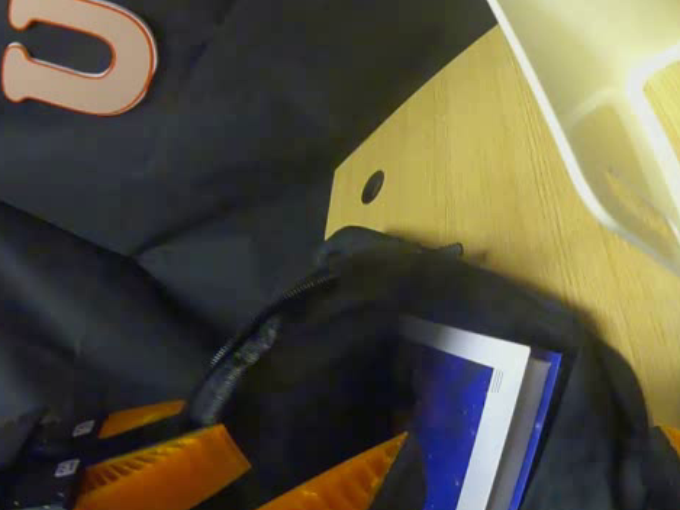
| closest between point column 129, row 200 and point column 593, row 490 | point column 593, row 490 |
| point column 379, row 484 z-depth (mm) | 119 |
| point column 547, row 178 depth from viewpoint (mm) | 330 |
